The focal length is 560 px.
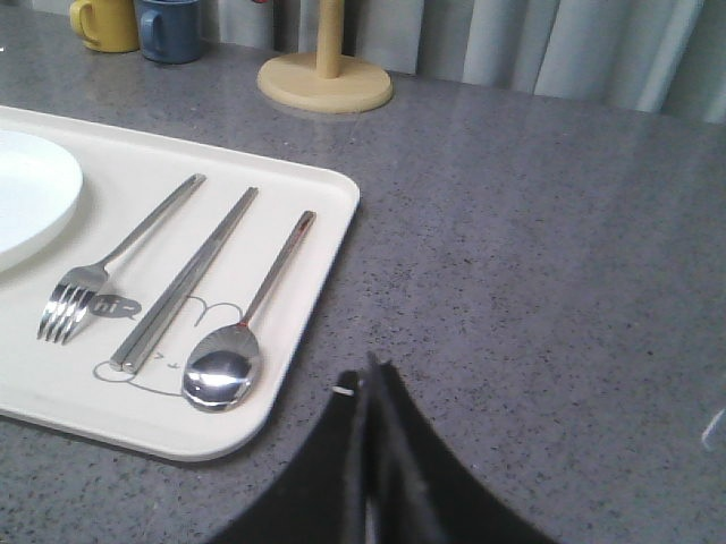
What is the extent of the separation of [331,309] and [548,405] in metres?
0.135

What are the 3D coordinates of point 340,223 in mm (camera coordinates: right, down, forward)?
(-14, -26, 412)

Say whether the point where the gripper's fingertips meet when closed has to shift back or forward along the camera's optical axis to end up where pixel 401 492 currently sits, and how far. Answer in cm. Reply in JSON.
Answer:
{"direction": "back", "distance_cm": 4.5}

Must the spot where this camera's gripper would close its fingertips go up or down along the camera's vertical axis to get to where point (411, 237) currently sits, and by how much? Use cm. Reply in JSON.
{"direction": "up", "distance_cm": 4.8}

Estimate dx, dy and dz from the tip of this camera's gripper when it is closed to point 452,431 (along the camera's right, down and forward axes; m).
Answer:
(0.044, 0.055, 0.167)

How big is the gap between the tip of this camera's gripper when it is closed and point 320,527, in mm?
53

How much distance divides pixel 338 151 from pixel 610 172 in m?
0.255

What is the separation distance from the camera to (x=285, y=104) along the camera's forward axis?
0.577 metres

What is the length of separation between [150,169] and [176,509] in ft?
0.940

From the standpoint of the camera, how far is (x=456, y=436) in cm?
28.1

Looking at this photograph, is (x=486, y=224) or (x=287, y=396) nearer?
(x=287, y=396)

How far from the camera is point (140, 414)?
0.272m

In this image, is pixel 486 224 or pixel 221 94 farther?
pixel 221 94

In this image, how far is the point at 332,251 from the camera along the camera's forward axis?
1.219 feet

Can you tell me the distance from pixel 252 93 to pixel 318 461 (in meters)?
0.563

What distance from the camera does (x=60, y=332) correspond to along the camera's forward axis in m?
0.306

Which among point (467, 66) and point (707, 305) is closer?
point (707, 305)

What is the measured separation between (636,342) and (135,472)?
29.0cm

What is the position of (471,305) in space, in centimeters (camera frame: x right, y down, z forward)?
(7.2, 3.0, 36.0)

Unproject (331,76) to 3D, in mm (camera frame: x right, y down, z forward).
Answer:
(-30, -201, 616)

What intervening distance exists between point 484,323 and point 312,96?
33.0 cm

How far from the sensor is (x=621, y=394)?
0.312 metres

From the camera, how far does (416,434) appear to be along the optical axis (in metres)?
0.086

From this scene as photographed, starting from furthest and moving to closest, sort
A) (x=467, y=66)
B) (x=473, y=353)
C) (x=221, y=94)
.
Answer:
(x=467, y=66), (x=221, y=94), (x=473, y=353)

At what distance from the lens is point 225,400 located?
28.0 cm

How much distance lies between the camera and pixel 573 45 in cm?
63.5

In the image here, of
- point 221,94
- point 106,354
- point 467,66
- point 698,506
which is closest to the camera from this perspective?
point 698,506
